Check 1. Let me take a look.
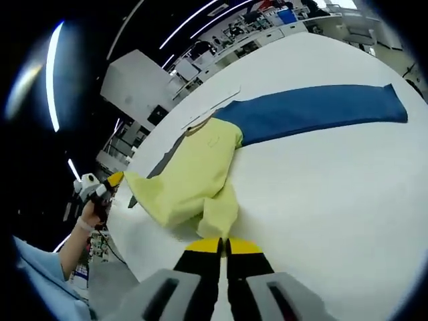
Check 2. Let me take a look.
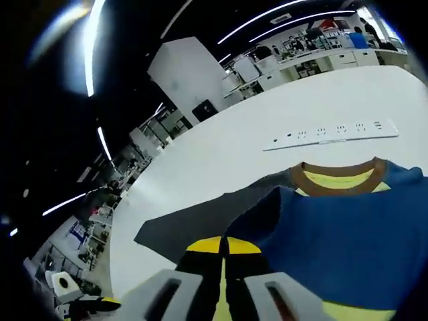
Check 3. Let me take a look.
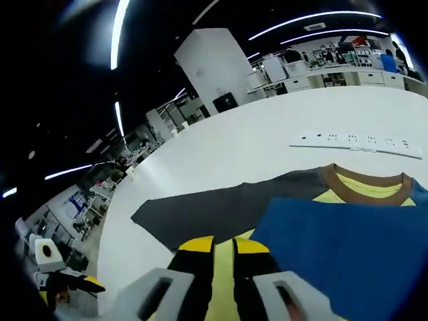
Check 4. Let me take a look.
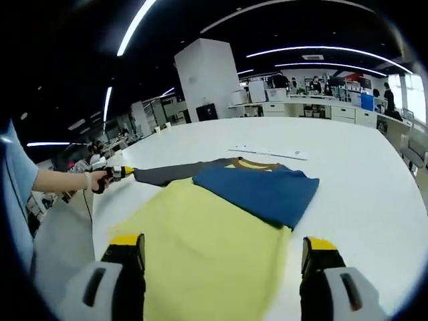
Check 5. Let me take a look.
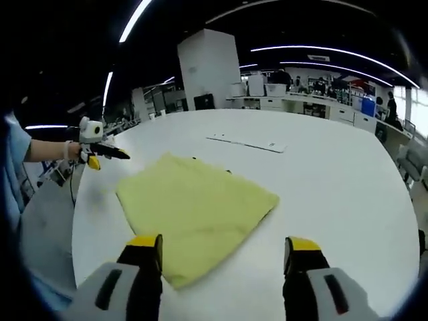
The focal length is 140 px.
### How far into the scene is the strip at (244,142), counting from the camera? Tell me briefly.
Maybe 44.2 cm.

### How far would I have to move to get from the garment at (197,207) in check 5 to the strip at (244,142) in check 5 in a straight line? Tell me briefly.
My estimate is 28.7 cm.

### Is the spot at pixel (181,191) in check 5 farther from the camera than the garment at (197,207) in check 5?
yes

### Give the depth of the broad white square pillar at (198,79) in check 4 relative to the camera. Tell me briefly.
Somewhere near 256.8 cm.

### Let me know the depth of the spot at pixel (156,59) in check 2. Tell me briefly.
Looks like 206.6 cm.

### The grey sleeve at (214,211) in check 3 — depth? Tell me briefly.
It's roughly 21.1 cm from the lens.

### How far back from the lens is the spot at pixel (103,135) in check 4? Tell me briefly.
It's about 388.5 cm away.

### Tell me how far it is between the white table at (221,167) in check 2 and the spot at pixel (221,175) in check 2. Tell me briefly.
roughly 3.4 cm

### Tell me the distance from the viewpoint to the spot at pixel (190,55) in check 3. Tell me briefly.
216.4 cm from the camera.

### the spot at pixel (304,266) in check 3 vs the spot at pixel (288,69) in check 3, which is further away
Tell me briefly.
That's the spot at pixel (288,69) in check 3.

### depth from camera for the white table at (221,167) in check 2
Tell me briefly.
Maybe 35.7 cm.

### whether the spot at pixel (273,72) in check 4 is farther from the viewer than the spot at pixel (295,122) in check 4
yes

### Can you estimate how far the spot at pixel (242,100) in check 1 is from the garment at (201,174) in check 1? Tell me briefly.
Around 22.4 cm, point to point.

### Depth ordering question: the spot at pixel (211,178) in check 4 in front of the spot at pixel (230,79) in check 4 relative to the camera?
yes

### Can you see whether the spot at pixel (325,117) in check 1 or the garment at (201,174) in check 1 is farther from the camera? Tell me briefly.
The garment at (201,174) in check 1 is the farther one.

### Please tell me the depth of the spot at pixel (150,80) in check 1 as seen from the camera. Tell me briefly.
Estimated at 227.5 cm.

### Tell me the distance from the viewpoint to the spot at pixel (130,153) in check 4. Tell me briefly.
That's 102.8 cm.

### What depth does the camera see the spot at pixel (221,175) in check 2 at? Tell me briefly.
It's 32.8 cm away.

